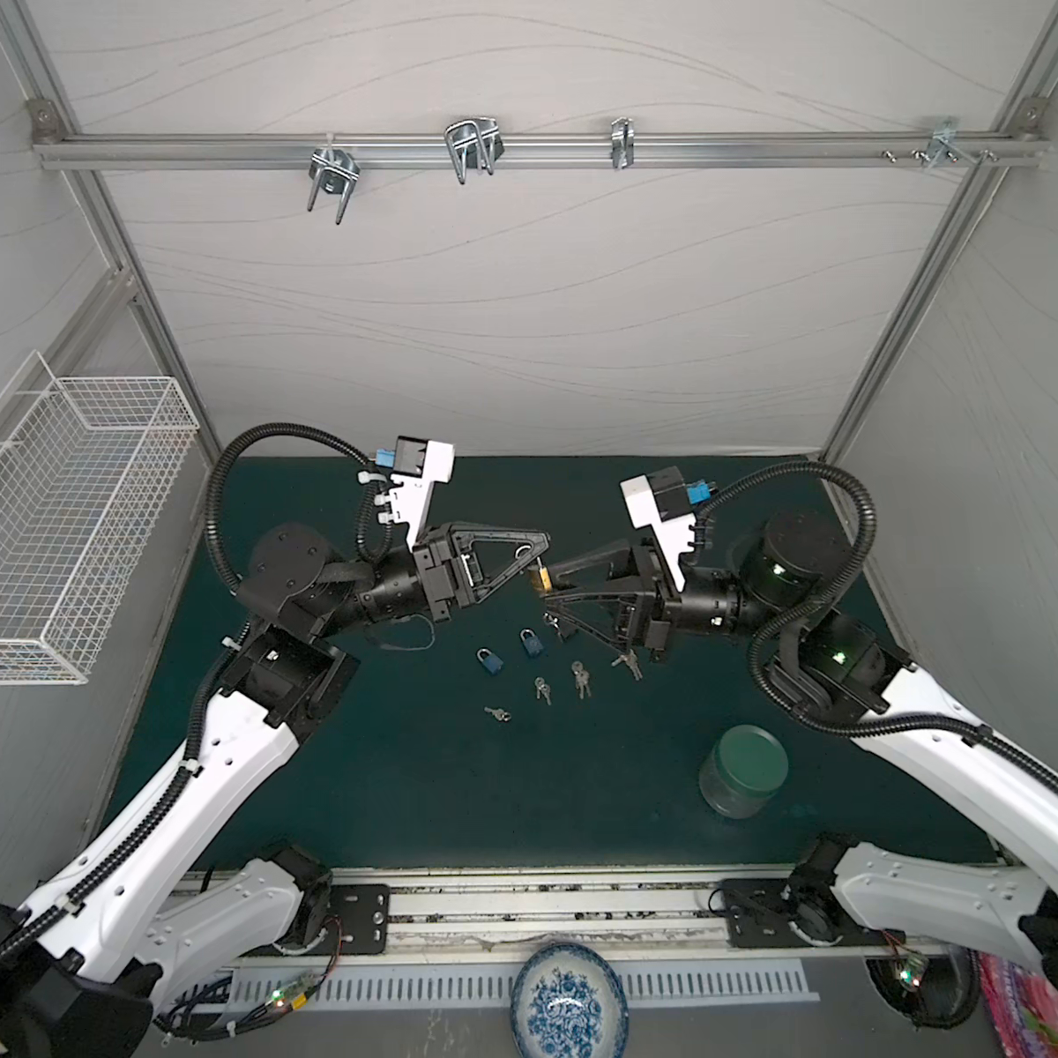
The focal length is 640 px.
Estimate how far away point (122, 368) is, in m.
0.977
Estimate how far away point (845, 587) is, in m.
0.451
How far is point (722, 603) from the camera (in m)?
0.519
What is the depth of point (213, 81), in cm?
78.2
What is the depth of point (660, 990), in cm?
71.4
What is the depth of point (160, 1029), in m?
0.684
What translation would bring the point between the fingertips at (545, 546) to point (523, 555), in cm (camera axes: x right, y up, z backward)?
-1.8, -0.8, 0.2
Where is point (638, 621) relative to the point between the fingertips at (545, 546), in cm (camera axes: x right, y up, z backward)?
7.1, -5.7, 3.3
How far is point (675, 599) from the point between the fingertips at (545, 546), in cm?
11.3
